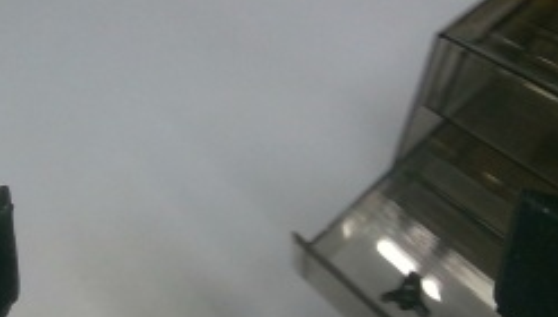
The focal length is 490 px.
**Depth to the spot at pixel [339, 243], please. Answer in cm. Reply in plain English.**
The range from the camera to the spot at pixel [339, 243] is 18.1 cm.

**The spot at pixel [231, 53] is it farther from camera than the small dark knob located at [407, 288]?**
Yes.

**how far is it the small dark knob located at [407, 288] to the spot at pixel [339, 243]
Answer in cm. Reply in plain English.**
A straight line from the small dark knob located at [407, 288] to the spot at pixel [339, 243] would be 5.4 cm long.

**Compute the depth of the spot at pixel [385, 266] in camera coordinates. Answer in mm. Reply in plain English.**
The camera sees the spot at pixel [385, 266] at a depth of 225 mm.

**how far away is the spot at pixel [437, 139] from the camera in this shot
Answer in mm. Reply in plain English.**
From where the picture was taken, the spot at pixel [437, 139] is about 190 mm away.

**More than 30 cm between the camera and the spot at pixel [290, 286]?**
No.

